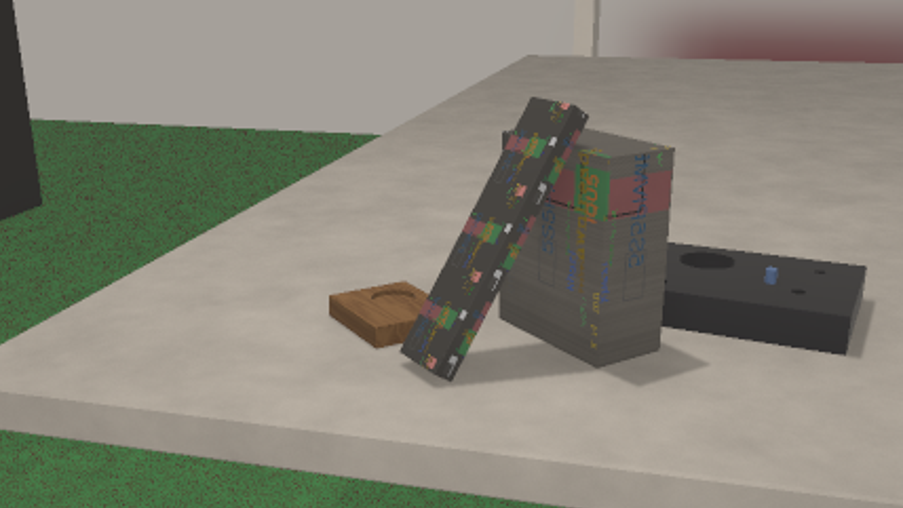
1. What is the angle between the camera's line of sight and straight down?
Roughly 73°
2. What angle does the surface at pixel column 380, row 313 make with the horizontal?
Roughly 3°
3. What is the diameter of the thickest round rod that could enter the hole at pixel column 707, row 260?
Roughly 43 mm
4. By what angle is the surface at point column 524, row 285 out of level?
Roughly 90°
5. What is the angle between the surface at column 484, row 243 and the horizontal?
Roughly 57°
